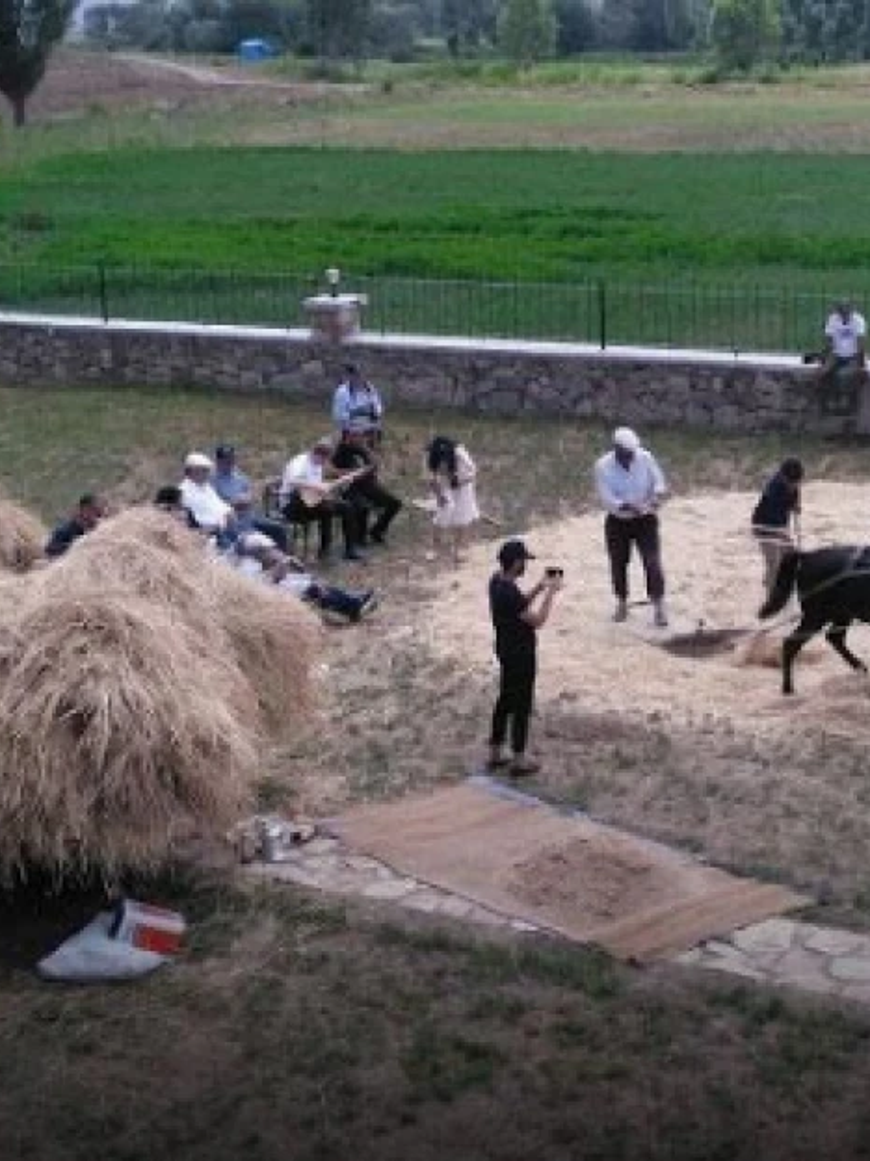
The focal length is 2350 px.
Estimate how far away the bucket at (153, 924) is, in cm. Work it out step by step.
Opposite edges: (114, 914), (185, 936)
Actual size ≈ 36.6 cm
Size in the image = √((185 − 114)² + (936 − 914)²) = 74 px
Depth = focal length × actual size ÷ size in the image = 2350 × 36.6 ÷ 74 = 1162.3 cm
